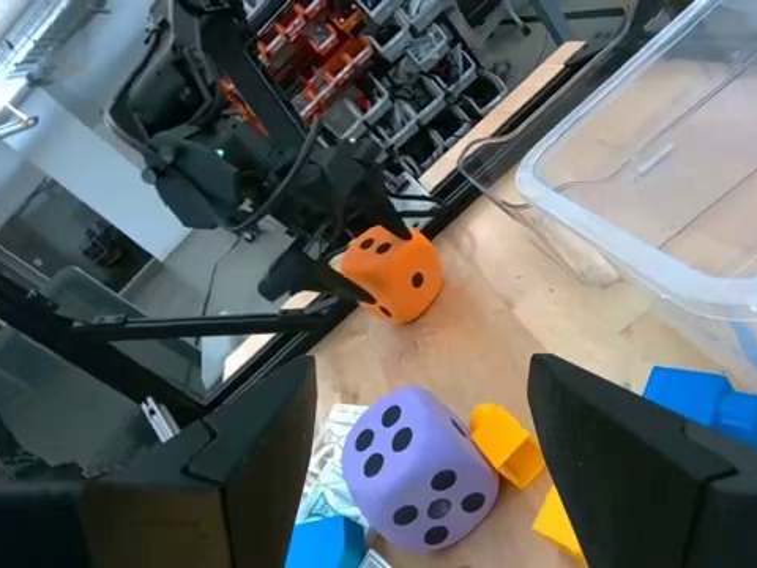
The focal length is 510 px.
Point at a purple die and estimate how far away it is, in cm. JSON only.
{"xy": [420, 475], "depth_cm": 31.1}
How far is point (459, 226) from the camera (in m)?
0.623
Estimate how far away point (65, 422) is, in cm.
120.2
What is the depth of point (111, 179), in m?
4.803
